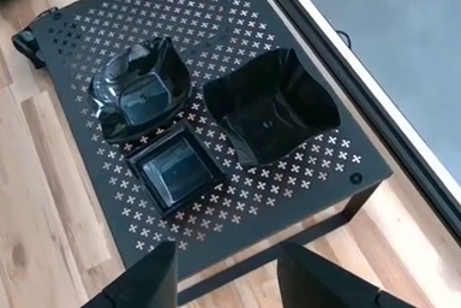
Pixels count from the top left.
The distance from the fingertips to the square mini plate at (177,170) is 8.8in.
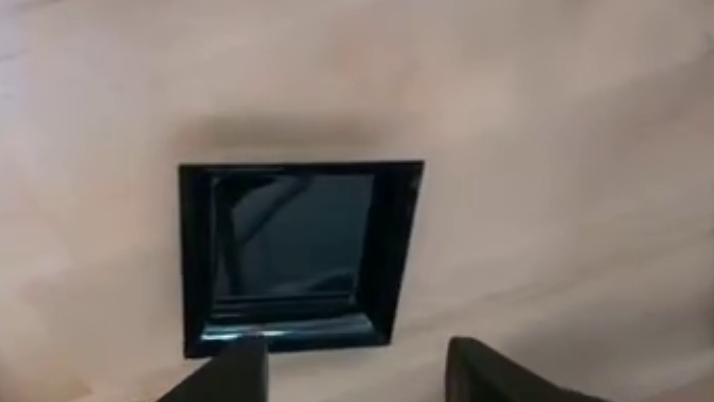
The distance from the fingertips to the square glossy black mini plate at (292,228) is 3.5in.
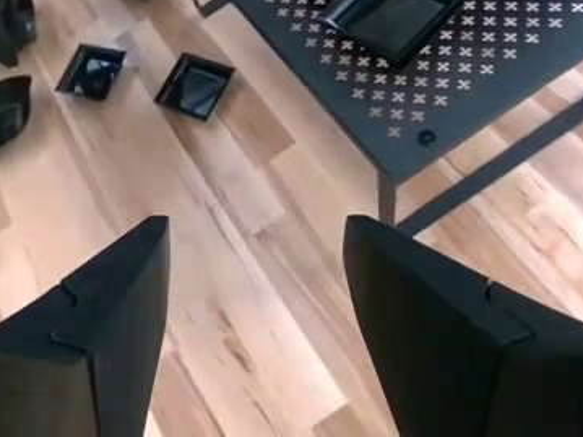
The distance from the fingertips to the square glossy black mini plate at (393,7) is 9.9in.
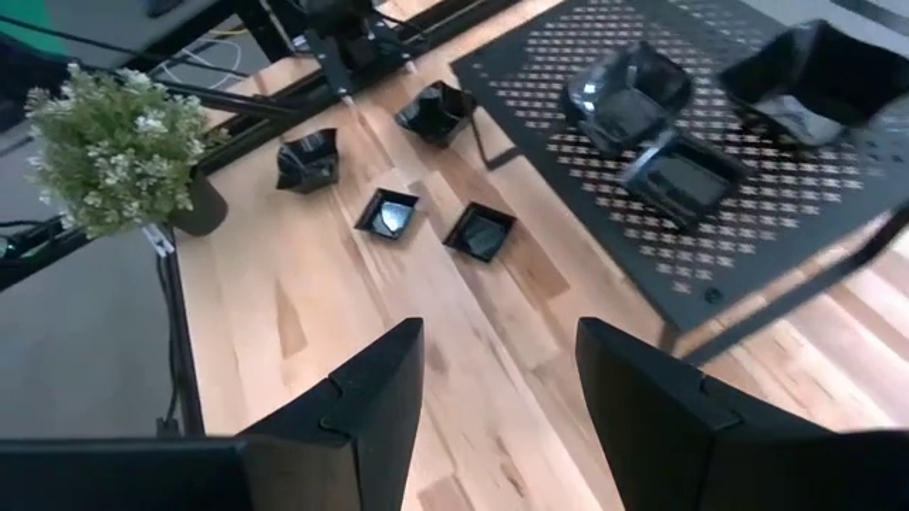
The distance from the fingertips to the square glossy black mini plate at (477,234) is 15.8in.
